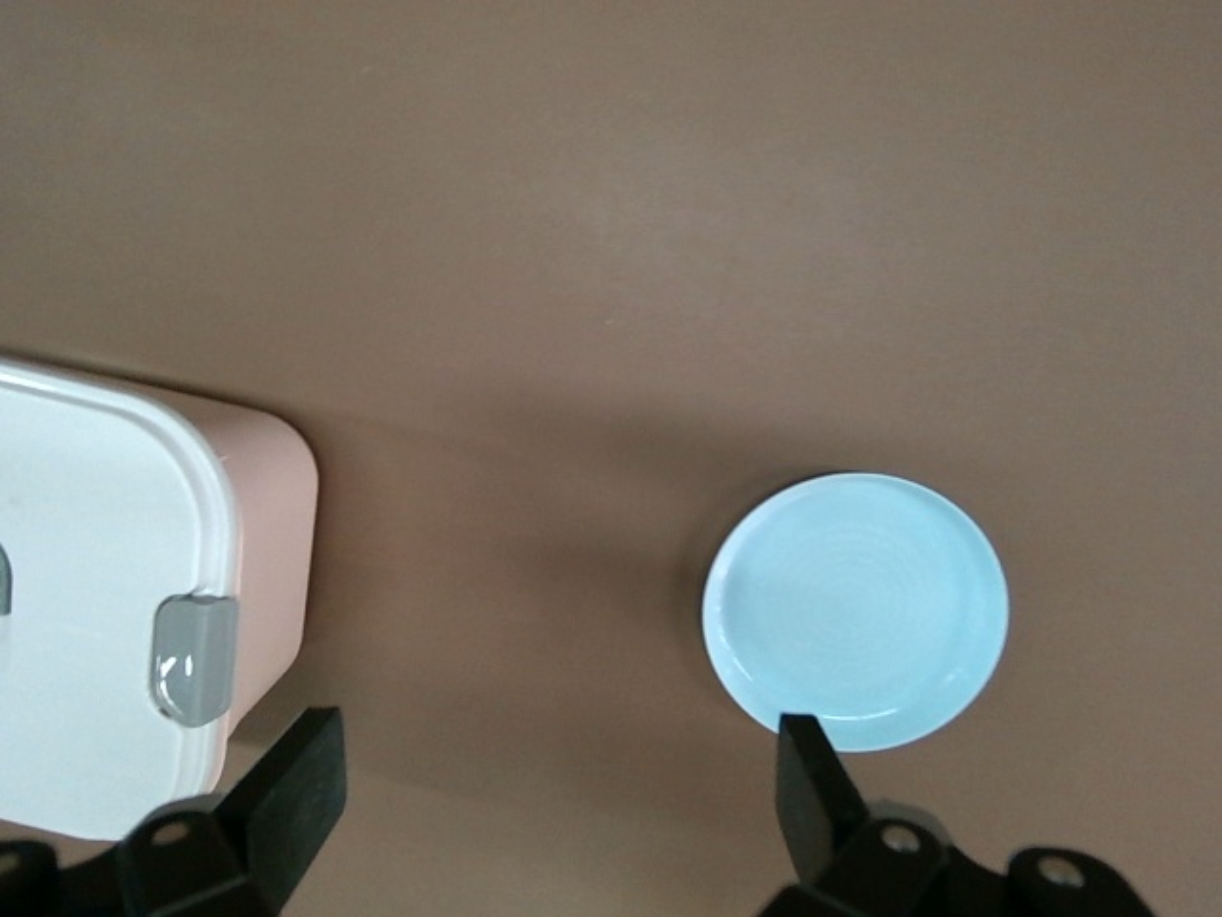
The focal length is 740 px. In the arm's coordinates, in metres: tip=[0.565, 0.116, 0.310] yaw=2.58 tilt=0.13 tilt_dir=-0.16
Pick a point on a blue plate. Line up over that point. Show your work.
Blue plate: at (854, 606)
Going straight down, the gripper lands at: (652, 473)
Gap right in the picture ≈ 0.128 m
Gap up in the picture ≈ -0.086 m
Picture right, in the arm's axes = (cos(yaw), sin(yaw)) = (cos(2.58), sin(2.58)) = (-0.846, 0.533)
Picture up, in the arm's axes = (-sin(yaw), cos(yaw)) = (-0.533, -0.846)
Move = gap right * picture right + gap up * picture up = 0.128 * (-0.846, 0.533) + (-0.086) * (-0.533, -0.846) = (-0.062, 0.141) m
Goal = tip + move = (0.565, 0.116) + (-0.062, 0.141) = (0.503, 0.257) m
Length of the move = sqrt((-0.062)^2 + 0.141^2) = 0.154 m
Lined up already (within 0.02 m)? 0.154 >= 0.02, so no
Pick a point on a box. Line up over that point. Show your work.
Box: at (96, 591)
Going straight down, the gripper lands at: (652, 473)
Gap right in the picture ≈ -0.256 m
Gap up in the picture ≈ -0.029 m
Picture right, in the arm's axes = (cos(yaw), sin(yaw)) = (cos(2.58), sin(2.58)) = (-0.846, 0.533)
Picture up, in the arm's axes = (-sin(yaw), cos(yaw)) = (-0.533, -0.846)
Move = gap right * picture right + gap up * picture up = -0.256 * (-0.846, 0.533) + (-0.029) * (-0.533, -0.846) = (0.232, -0.112) m
Goal = tip + move = (0.565, 0.116) + (0.232, -0.112) = (0.797, 0.004) m
Length of the move = sqrt(0.232^2 + (-0.112)^2) = 0.258 m
Lined up already (within 0.02 m)? 0.258 >= 0.02, so no
